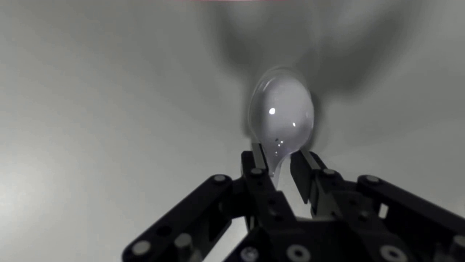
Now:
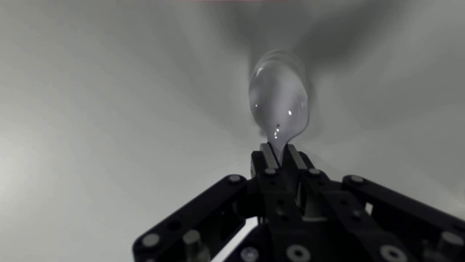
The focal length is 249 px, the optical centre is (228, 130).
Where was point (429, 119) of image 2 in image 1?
[417, 128]
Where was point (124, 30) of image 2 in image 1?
[110, 49]
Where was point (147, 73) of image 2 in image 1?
[132, 89]
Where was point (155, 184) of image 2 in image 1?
[145, 199]
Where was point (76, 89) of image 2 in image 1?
[68, 106]
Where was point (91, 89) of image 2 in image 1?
[81, 106]
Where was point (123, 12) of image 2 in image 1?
[108, 33]
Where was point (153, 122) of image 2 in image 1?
[140, 137]
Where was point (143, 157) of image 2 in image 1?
[132, 171]
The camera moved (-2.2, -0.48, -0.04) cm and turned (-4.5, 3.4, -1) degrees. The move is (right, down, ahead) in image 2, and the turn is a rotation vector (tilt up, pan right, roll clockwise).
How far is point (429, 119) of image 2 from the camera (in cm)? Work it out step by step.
Same point in image 1: (417, 128)
Lens distortion: small
Corrected for the turn = (417, 128) rotated by (4.5, -3.4, 1) degrees = (395, 112)
Parallax in x = 395 - 429 = -34 px
Pixels from centre = 395 - 228 = 167 px
Depth = (focal length * move right - pixels from centre * move ahead) / parallax = (249 * (-2.2) - 167 * (-0.04)) / (-34) = (-547.8 - (-6.68)) / (-34) = -541.12 / (-34) = 15.9 cm
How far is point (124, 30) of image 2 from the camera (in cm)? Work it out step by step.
Same point in image 1: (110, 49)
Lens distortion: small
Corrected for the turn = (110, 49) rotated by (4.5, -3.4, 1) degrees = (89, 21)
Parallax in x = 89 - 124 = -35 px
Pixels from centre = 89 - 228 = -139 px
Depth = (focal length * move right - pixels from centre * move ahead) / parallax = (249 * (-2.2) - (-139) * (-0.04)) / (-35) = (-547.8 - 5.56) / (-35) = -553.36 / (-35) = 15.8 cm
